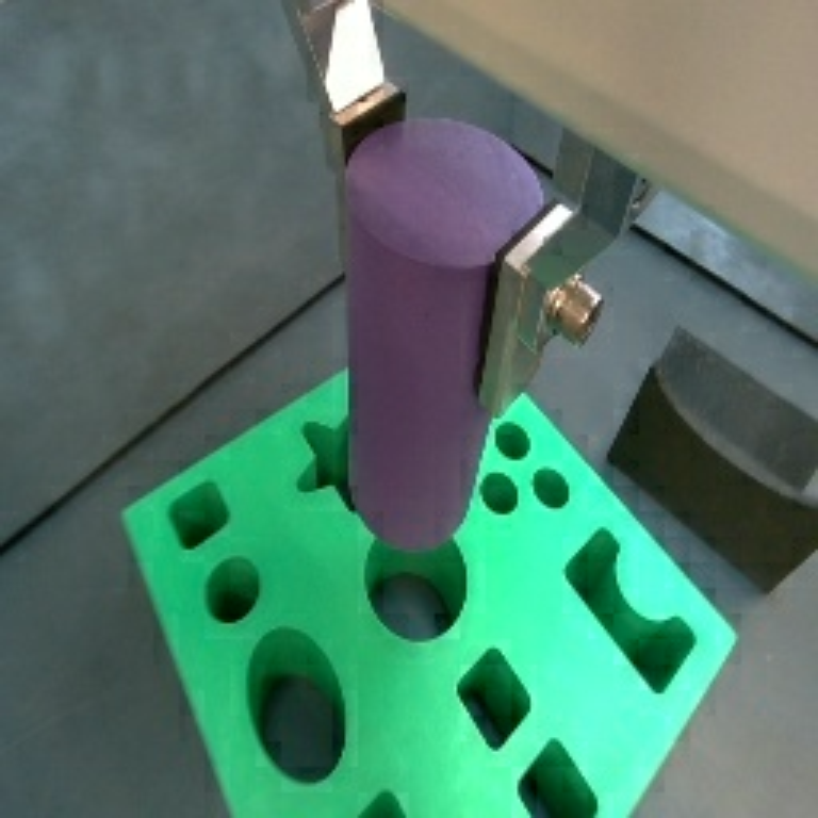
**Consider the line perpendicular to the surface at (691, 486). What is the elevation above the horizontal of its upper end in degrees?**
1

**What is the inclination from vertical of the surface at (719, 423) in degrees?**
38

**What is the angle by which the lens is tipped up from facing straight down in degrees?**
42

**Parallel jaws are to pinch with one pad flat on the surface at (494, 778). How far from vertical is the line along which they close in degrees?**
0

